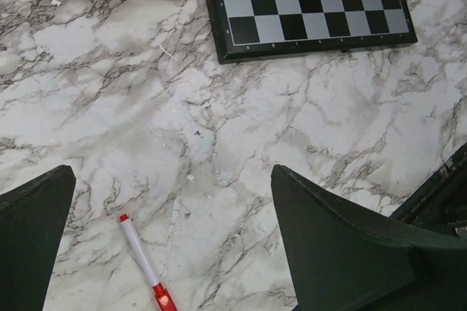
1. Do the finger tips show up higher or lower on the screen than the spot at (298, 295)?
Higher.
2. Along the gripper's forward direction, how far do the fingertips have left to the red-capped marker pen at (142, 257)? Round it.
0.03 m.
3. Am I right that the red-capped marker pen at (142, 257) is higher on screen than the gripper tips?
No.
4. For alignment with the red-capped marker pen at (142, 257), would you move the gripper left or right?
Left.
